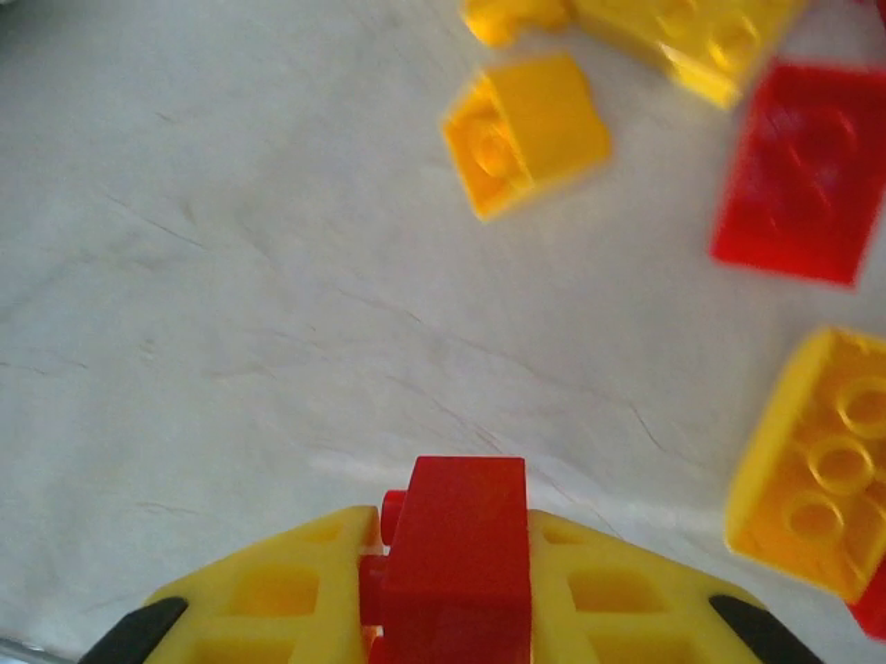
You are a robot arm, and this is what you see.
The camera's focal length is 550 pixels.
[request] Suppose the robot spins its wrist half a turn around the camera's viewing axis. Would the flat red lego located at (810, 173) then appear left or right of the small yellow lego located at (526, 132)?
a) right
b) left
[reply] b
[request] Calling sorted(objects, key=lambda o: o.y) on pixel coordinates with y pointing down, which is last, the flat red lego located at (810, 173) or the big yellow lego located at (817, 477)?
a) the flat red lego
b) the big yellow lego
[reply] b
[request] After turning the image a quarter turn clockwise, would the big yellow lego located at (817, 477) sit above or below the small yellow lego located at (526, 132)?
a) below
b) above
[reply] a
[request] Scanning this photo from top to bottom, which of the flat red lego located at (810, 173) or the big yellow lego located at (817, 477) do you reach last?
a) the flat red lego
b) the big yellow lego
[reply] b
